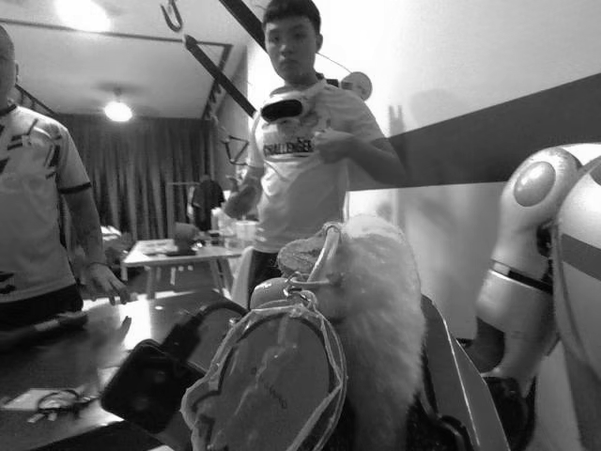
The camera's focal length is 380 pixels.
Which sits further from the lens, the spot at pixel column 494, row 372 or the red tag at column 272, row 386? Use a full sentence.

Of the red tag at column 272, row 386 and the spot at pixel column 494, row 372, the more distant from the viewpoint is the spot at pixel column 494, row 372.

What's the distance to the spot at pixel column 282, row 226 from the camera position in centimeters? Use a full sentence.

The range from the camera to the spot at pixel column 282, row 226 is 115.5 cm.

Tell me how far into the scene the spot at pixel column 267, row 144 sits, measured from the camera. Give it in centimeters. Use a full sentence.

The range from the camera to the spot at pixel column 267, row 144 is 113.2 cm.

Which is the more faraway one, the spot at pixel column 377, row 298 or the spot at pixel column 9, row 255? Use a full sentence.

Of the two, the spot at pixel column 377, row 298 and the spot at pixel column 9, row 255, the farther is the spot at pixel column 9, row 255.

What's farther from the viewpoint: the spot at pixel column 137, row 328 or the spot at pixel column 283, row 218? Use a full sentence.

When the spot at pixel column 137, row 328 and the spot at pixel column 283, row 218 are compared by camera distance, the farther is the spot at pixel column 283, row 218.

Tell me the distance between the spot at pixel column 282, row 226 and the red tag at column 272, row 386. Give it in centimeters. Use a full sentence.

The real-world distance between the spot at pixel column 282, row 226 and the red tag at column 272, row 386 is approximately 109.0 cm.

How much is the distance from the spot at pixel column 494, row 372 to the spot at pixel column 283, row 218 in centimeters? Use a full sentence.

The actual distance between the spot at pixel column 494, row 372 and the spot at pixel column 283, row 218 is close to 90.0 cm.

